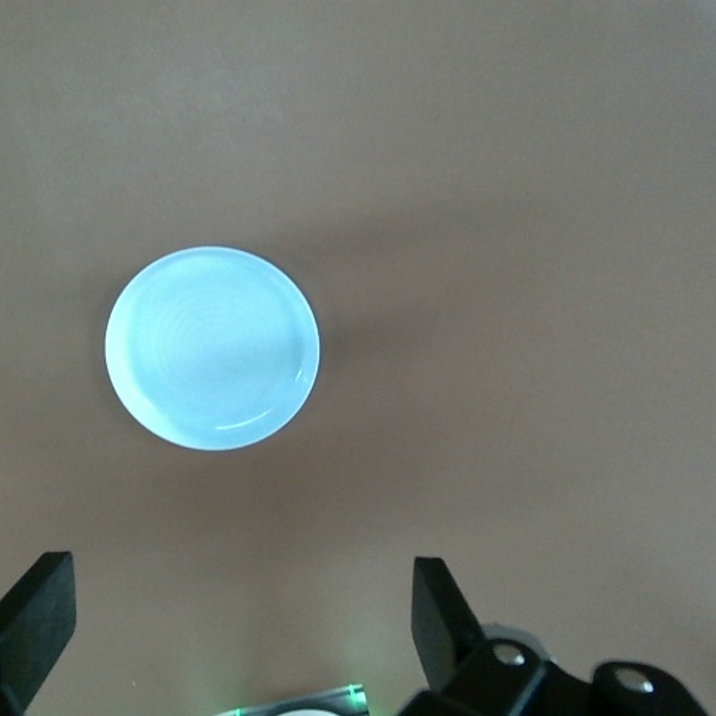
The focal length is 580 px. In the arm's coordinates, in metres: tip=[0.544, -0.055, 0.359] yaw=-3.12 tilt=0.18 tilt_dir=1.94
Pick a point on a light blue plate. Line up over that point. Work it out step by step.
Light blue plate: pixel (212, 342)
Spot straight below the gripper: (243, 311)
Gap right in the picture ≈ -0.029 m
Gap up in the picture ≈ -0.026 m
Picture right, in the arm's axes = (cos(yaw), sin(yaw)) = (cos(-3.12), sin(-3.12)) = (-1.000, -0.022)
Picture up, in the arm's axes = (-sin(yaw), cos(yaw)) = (0.022, -1.000)
Move = gap right · picture right + gap up · picture up = -0.029 · (-1.000, -0.022) + (-0.026) · (0.022, -1.000) = (0.028, 0.027) m
New position = tip + move = (0.544, -0.055) + (0.028, 0.027) = (0.572, -0.028) m
Length of the move = √(0.028² + 0.027²) = 0.039 m
Lined up to begin with (within 0.02 m)? 0.039 ≥ 0.02, so no
